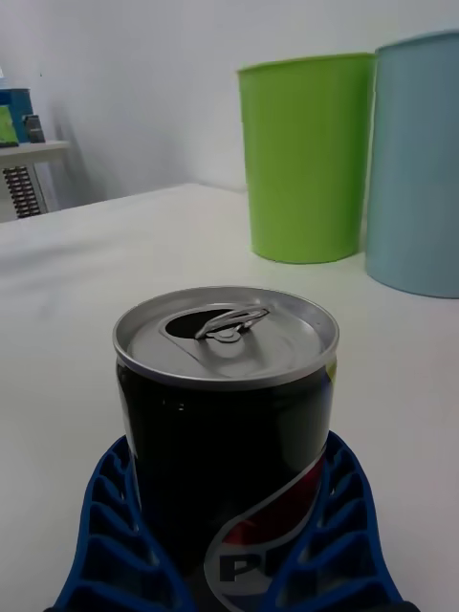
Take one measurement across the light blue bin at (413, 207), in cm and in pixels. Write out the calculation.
Actual span ≈ 22.0 cm
Edge pixels: (412, 39), (412, 292)
Span in pixels = 292 - 39 = 253 px
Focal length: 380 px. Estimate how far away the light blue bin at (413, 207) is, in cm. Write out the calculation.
Distance = focal length · actual span / span in pixels = 380 · 22.0 / 253 = 33.0 cm
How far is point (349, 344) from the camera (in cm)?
31.6
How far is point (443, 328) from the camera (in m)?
0.325
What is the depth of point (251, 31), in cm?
68.7
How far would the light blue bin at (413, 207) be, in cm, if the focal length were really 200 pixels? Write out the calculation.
Distance = focal length · actual span / span in pixels = 200 · 22.0 / 253 = 17.4 cm
